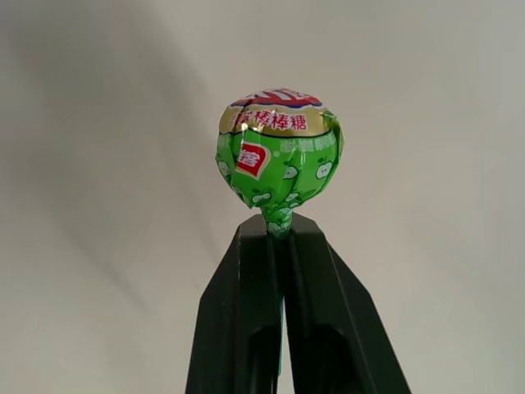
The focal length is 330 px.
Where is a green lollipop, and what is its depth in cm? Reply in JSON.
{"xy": [279, 156], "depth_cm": 6.9}
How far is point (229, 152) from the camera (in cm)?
7.2
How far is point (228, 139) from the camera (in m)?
0.073
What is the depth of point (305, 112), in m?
0.073
